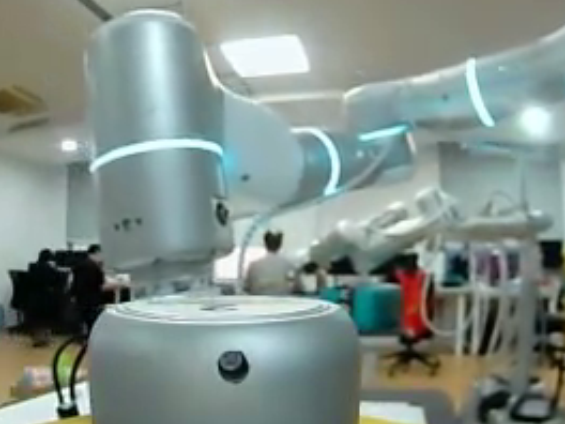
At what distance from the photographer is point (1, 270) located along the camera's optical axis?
4.851 m

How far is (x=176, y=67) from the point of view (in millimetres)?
303

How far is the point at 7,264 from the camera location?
16.228ft

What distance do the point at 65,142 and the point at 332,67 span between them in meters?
3.393

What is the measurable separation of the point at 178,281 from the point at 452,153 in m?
5.170

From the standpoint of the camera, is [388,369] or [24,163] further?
[24,163]

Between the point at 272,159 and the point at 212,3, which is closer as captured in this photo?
the point at 272,159

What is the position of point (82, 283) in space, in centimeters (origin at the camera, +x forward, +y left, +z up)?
(492.2, 234.2, -84.4)

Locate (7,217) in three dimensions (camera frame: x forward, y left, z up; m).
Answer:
(5.022, 3.486, -0.049)

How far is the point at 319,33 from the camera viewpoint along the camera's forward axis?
3.127m

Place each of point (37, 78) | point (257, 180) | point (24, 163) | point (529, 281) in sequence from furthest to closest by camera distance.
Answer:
point (24, 163), point (37, 78), point (529, 281), point (257, 180)

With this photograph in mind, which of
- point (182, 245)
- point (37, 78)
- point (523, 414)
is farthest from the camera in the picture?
point (37, 78)

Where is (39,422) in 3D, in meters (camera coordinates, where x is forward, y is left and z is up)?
(0.513, 0.331, -0.294)

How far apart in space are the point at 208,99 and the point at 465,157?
5.132 metres

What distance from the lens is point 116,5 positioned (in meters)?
2.578

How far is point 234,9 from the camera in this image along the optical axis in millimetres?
2780

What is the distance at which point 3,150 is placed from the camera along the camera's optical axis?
16.372ft

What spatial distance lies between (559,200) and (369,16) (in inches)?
117.74

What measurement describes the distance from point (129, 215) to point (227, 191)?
3.12 inches

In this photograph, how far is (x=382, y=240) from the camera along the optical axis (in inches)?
67.77

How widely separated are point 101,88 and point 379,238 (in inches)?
60.17

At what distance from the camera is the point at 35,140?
191.13 inches

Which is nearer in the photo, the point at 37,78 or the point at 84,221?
the point at 37,78
